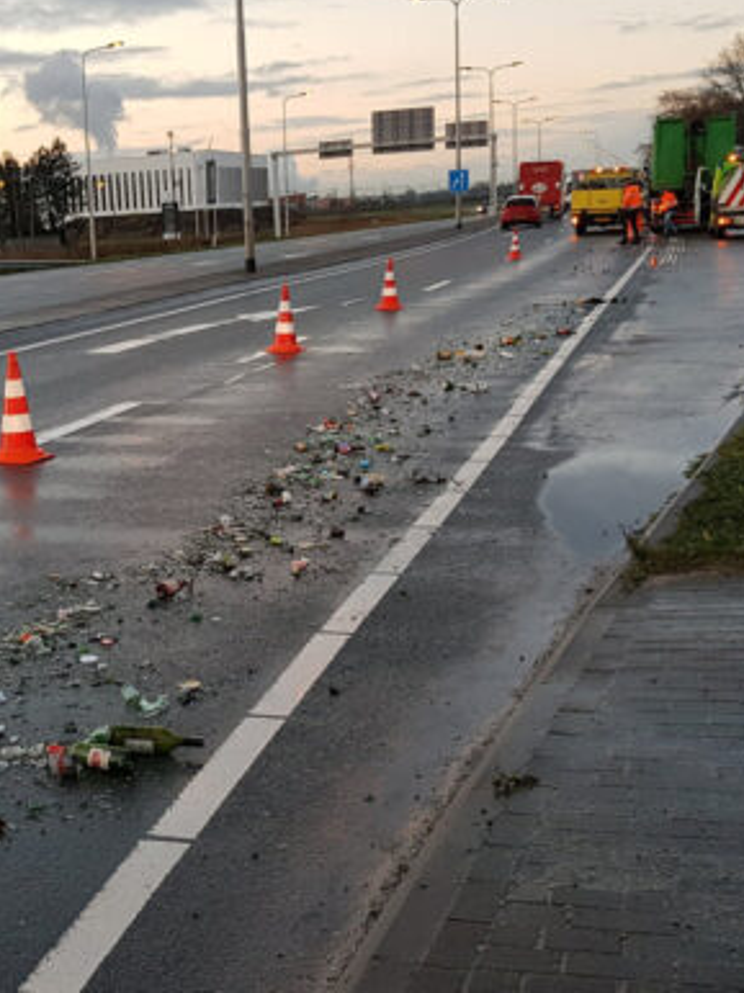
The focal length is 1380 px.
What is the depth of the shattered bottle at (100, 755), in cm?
480.9
